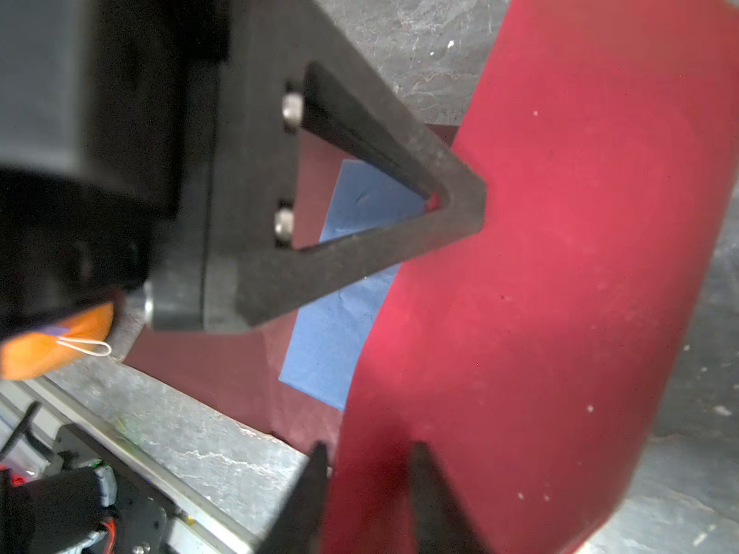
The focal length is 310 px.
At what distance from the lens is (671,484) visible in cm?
16.4

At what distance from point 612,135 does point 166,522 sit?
409mm

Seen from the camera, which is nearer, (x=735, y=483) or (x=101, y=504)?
(x=735, y=483)

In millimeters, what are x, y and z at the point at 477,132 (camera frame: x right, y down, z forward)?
(39, -49, 111)

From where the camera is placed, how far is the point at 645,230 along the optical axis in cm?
11.5

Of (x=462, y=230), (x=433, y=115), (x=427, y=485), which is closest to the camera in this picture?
(x=427, y=485)

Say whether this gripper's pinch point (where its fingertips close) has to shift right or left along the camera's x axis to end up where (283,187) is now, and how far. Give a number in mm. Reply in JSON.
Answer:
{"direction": "left", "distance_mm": 17}

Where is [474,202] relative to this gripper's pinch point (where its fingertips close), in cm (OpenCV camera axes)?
(3.4, -7.3, 0.7)

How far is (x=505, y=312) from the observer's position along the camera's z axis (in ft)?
0.34

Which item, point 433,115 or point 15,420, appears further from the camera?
point 15,420

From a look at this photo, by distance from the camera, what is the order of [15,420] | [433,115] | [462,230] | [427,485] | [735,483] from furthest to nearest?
[15,420] → [433,115] → [735,483] → [462,230] → [427,485]

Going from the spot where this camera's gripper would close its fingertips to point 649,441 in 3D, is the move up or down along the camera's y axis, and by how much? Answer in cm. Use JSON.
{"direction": "down", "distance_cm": 3.5}

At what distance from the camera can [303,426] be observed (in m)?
0.25

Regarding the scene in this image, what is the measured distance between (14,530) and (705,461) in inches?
17.94

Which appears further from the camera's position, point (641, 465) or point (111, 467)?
point (111, 467)

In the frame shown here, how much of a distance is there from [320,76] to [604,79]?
4.53 inches

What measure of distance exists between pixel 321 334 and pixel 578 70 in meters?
0.16

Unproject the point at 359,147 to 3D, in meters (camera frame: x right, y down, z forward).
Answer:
(-0.003, -0.032, 0.083)

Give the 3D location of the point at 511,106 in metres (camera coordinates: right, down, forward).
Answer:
(0.052, -0.058, 0.113)

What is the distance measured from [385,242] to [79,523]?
38.5cm

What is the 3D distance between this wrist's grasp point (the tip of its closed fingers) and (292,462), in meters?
0.19

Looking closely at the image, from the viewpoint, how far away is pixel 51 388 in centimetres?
39.5

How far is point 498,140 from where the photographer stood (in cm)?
11.1

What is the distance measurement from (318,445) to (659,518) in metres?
0.20

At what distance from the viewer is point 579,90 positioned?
115mm

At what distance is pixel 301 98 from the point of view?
63 mm

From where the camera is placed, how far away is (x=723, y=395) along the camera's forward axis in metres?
0.16
